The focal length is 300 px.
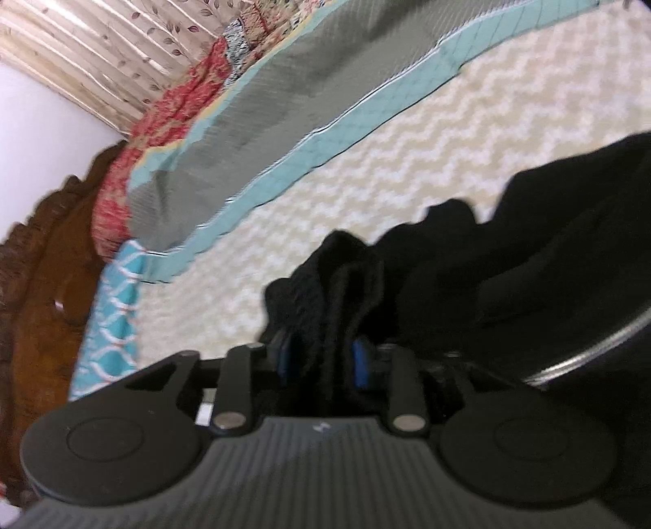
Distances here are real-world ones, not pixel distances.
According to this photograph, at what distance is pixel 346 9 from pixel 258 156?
333mm

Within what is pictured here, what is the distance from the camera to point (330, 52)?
1.482 feet

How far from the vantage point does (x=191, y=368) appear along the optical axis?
7.5 centimetres

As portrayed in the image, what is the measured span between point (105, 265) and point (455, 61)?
1173mm

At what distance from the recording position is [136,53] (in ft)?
3.06

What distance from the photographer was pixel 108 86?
1.01 metres

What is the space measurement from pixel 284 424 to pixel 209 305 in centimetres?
42.9

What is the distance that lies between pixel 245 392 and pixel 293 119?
1.781 feet

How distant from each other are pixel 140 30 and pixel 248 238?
48.68 inches

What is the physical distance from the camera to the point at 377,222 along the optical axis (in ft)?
0.92

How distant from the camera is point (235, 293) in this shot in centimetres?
40.6

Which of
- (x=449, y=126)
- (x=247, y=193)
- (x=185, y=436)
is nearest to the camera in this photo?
(x=185, y=436)

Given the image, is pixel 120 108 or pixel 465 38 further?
pixel 120 108

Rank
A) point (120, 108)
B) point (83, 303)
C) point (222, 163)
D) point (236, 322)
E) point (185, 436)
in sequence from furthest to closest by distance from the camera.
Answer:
point (120, 108), point (83, 303), point (222, 163), point (236, 322), point (185, 436)

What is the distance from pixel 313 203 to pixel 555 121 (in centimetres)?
28.5

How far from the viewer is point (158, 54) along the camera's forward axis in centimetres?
96.7

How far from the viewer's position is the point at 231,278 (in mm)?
434

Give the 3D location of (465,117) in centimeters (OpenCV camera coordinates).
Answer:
(14.0, -13.9, 24.7)

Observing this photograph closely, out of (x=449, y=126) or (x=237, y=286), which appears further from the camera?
(x=237, y=286)

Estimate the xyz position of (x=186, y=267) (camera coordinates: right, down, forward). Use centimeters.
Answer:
(-30.3, 1.4, 63.6)

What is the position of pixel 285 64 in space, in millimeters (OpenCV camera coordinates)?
(-68, -377, 491)

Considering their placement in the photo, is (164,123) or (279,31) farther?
(164,123)

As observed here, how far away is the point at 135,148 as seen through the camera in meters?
0.90
